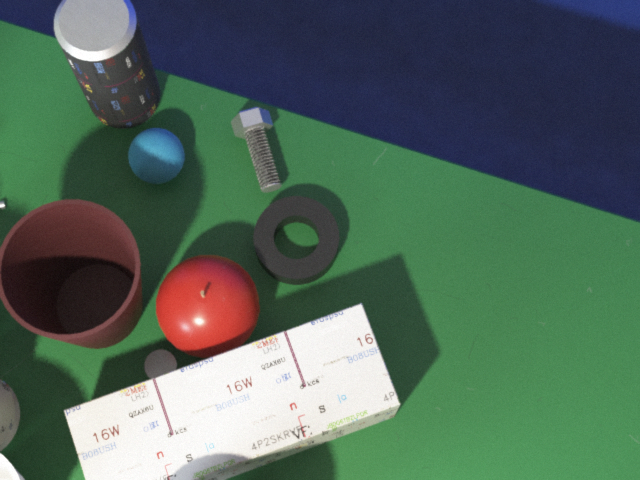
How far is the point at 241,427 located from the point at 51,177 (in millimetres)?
249

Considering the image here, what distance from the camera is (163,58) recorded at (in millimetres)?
1854

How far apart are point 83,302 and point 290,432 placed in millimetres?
190

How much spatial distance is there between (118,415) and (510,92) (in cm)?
90.1

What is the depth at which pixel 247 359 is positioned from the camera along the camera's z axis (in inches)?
31.64

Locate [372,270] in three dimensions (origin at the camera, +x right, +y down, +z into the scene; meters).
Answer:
(0.038, 0.022, 0.891)

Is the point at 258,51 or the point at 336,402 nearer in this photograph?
the point at 336,402

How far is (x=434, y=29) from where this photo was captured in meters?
1.464

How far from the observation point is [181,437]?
2.594ft

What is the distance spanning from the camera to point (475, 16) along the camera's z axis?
4.590 feet

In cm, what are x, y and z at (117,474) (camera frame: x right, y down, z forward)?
(-12.7, 14.8, 78.5)

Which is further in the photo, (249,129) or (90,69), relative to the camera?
(249,129)

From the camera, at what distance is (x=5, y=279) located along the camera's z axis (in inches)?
30.87

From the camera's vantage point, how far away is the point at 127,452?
0.788m

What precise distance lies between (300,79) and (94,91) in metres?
0.923

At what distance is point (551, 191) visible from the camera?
6.060ft

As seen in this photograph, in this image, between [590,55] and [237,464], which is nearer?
[237,464]
